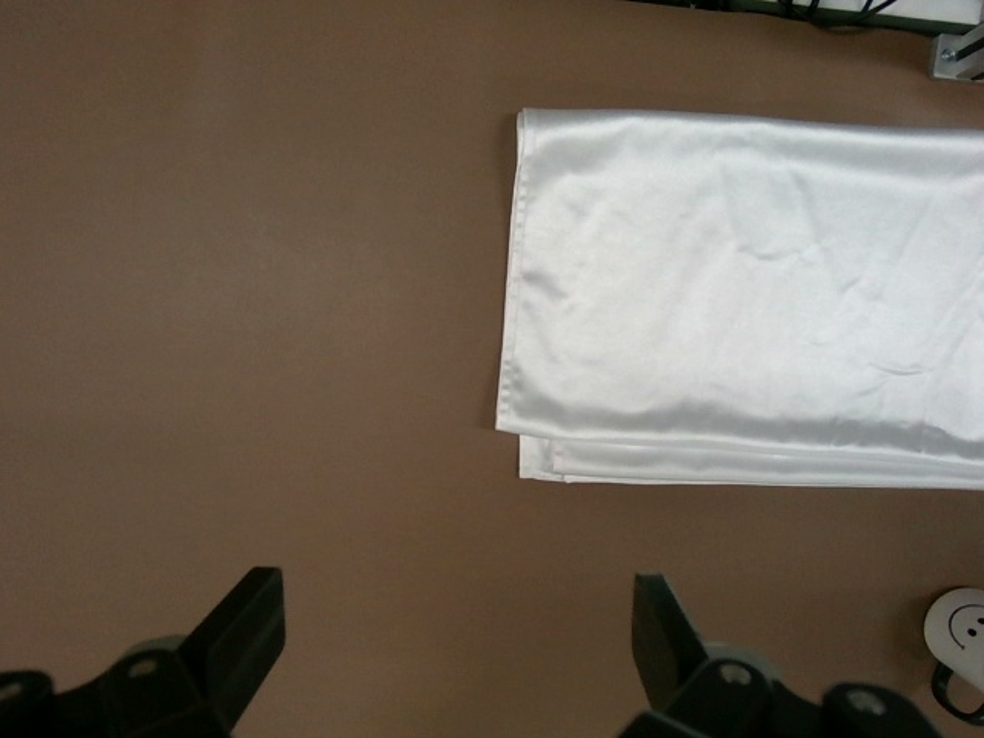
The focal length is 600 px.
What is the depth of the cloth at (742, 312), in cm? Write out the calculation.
Real span: about 35.9 cm
Opposite edges: (739, 482), (746, 116)
Span in pixels = sqrt((746 - 739)^2 + (482 - 116)^2) = 366 px
Depth = focal length * real span / span in pixels = 600 * 35.9 / 366 = 58.9 cm
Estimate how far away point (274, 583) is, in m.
0.14
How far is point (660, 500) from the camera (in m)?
0.60
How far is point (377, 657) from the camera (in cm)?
60.6
